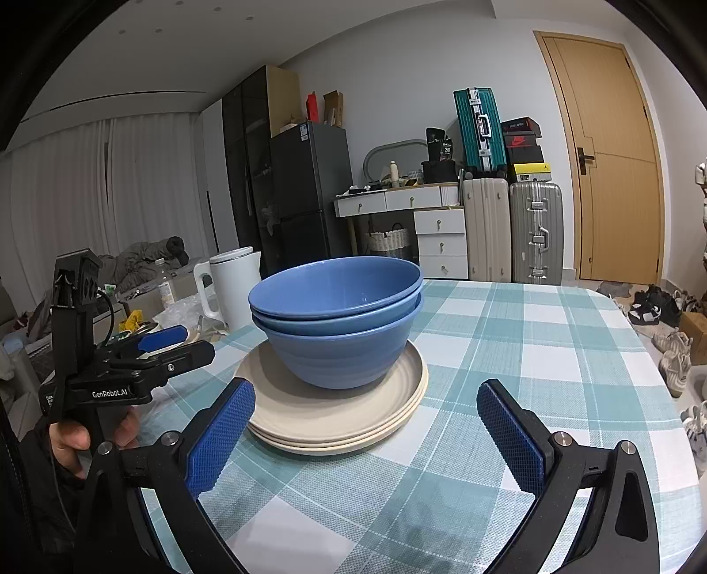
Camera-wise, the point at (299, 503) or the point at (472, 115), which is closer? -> the point at (299, 503)
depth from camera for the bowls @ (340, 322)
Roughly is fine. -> 20 cm
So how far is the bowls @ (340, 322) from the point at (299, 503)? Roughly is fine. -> 16 cm
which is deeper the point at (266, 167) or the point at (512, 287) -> the point at (266, 167)
